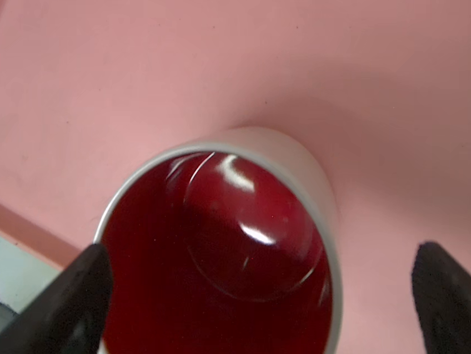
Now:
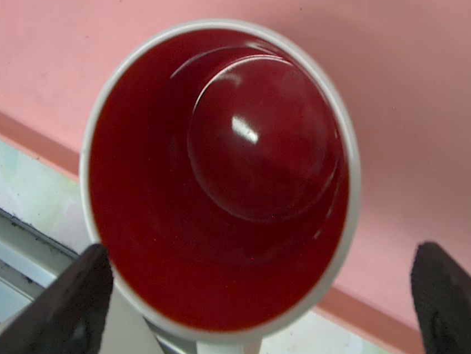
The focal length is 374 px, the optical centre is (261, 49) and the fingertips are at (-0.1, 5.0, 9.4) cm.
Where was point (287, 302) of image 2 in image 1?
out of view
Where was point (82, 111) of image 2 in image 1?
[62, 195]
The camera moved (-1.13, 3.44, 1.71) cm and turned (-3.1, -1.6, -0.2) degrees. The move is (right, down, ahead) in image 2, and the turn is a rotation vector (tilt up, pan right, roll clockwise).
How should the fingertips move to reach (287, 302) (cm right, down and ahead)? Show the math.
In image 1: out of view, so can't triangulate
Depth ~ 10.1 cm
Right of the camera ~ 0.7 cm
Down from the camera ~ 6.3 cm
From the fingertips = (right, down, depth) - fingertips = (0.7, 6.3, 10.1) - (-0.1, 5.0, 9.4) = (0.8, 1.3, 0.7) cm
Between the fingers? maybe
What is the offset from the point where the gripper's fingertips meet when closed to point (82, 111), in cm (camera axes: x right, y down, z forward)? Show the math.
In image 1: (62, 195)
Lens distortion: small, but non-square pixels can throw off triangulation
Depth ~ 20.7 cm
Right of the camera ~ -9.9 cm
Down from the camera ~ 3.2 cm
From the fingertips = (right, down, depth) - fingertips = (-9.9, 3.2, 20.7) - (-0.1, 5.0, 9.4) = (-9.8, -1.8, 11.3) cm
Between the fingers? no
